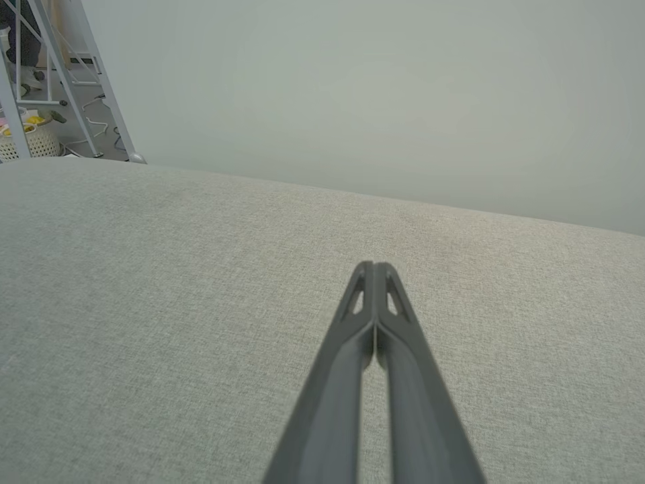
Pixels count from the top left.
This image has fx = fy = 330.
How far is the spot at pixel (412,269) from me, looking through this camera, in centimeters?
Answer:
approximately 29.8 cm
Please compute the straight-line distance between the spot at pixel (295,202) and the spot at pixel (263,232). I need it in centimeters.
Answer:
approximately 7.3 cm
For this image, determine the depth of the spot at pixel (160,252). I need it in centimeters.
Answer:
approximately 32.5 cm
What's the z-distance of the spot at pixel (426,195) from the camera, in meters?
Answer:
approximately 0.594 m
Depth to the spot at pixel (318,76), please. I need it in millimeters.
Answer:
approximately 539 mm
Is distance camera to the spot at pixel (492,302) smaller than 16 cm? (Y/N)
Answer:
N
